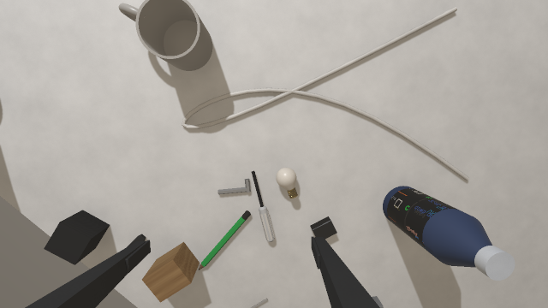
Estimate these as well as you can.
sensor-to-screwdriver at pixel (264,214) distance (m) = 0.396
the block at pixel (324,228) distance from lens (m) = 0.402
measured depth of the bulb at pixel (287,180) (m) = 0.373
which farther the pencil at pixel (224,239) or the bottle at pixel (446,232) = pencil
